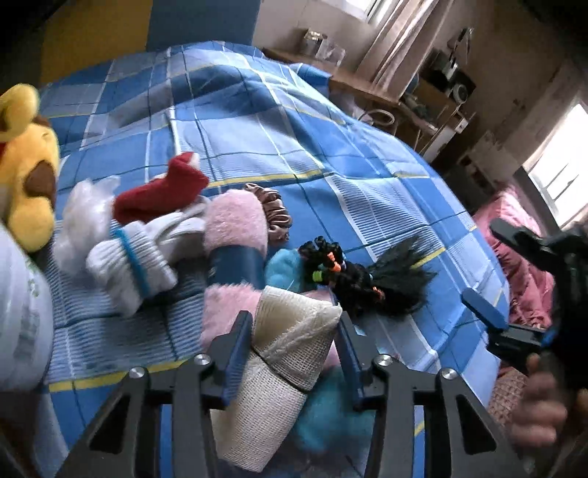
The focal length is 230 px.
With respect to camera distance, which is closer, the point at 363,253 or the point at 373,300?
the point at 373,300

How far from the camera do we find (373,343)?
3.40 inches

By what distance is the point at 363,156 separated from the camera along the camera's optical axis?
355mm

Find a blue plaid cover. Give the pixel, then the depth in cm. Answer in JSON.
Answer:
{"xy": [331, 154], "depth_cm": 31.6}

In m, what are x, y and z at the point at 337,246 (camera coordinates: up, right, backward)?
(0.008, 0.034, -0.169)

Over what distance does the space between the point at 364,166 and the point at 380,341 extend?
0.27 meters

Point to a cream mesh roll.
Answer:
(294, 353)

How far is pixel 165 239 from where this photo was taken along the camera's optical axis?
0.13m

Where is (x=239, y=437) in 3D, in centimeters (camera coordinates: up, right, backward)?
(-7.8, -2.3, -7.2)

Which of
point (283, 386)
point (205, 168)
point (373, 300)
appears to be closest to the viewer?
point (283, 386)

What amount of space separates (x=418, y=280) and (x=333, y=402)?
153 mm

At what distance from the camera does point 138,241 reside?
115 mm

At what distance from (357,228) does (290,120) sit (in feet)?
0.67

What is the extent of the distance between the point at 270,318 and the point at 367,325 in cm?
11.8

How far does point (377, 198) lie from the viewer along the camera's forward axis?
0.28m

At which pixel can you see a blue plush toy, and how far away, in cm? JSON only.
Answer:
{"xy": [323, 416], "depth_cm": 9.5}

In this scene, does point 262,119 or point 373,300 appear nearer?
point 373,300

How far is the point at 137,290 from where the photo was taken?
0.391ft

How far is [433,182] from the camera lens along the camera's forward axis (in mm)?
434

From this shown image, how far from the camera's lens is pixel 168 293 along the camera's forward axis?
0.15 meters
